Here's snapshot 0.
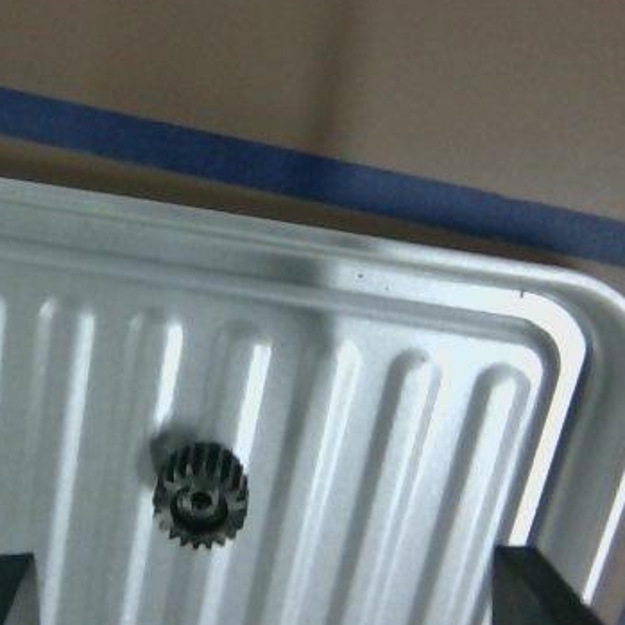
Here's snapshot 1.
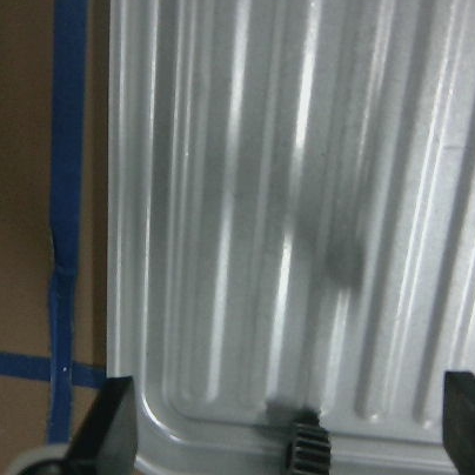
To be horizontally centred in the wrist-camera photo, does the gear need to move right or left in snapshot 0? right
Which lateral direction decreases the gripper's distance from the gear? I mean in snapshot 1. right
